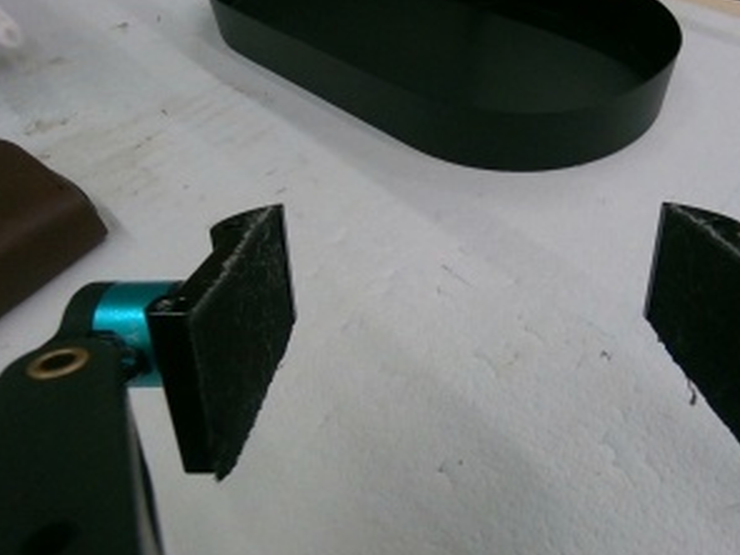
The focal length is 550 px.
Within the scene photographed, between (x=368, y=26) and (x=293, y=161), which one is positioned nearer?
(x=293, y=161)

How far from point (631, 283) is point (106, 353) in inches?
6.53

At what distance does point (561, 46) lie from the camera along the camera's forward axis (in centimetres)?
29.6

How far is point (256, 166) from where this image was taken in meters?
0.25

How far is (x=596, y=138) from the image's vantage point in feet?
0.72

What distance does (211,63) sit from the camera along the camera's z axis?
0.33 m

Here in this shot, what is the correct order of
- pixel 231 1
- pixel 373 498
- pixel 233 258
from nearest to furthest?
pixel 233 258 → pixel 373 498 → pixel 231 1

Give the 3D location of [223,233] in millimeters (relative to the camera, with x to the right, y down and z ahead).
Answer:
(-25, -8, 99)

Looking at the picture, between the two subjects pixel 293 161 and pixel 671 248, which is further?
pixel 293 161

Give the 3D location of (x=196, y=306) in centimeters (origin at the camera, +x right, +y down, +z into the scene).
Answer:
(-2.3, 0.4, 7.6)

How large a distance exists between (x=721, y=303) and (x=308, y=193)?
0.589 ft

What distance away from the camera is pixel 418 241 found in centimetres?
20.9

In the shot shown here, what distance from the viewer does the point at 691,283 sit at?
3.51 inches

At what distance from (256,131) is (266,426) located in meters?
0.16

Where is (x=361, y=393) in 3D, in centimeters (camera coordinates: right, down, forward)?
(-0.2, 3.6, 17.0)

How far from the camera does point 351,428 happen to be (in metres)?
0.16

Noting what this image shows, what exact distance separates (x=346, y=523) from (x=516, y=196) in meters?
0.14

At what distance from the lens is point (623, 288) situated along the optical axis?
0.595 feet

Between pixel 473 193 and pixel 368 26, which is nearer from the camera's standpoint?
pixel 473 193

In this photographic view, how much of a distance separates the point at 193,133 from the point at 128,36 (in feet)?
0.45

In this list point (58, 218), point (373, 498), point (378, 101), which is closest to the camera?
point (373, 498)

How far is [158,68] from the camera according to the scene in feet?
1.08

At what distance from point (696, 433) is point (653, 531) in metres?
0.03
